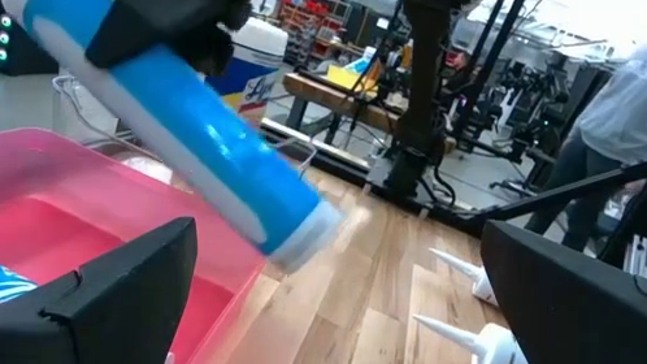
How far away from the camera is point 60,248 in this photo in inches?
13.87

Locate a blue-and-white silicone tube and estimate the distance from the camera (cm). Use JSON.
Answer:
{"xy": [198, 126], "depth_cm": 21.5}

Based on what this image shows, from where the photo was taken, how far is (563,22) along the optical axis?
14.412 feet

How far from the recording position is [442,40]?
577 mm

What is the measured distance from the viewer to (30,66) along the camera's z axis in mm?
2976

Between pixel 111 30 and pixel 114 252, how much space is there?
0.563 feet

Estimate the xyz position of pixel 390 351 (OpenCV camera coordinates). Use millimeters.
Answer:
(62, 158, 399)

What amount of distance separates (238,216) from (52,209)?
0.917 feet

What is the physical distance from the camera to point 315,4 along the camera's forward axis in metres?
4.347

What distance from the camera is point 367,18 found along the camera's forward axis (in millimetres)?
4292

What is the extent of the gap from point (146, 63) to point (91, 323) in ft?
0.602

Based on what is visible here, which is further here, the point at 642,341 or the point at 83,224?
the point at 83,224

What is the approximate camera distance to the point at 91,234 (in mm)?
383

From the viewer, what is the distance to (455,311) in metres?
0.509

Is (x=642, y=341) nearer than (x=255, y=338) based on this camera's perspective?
Yes

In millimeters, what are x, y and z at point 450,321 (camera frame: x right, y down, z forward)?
(144, 159, 487)

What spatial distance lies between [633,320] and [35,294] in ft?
0.305

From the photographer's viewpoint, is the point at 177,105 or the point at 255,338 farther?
the point at 255,338
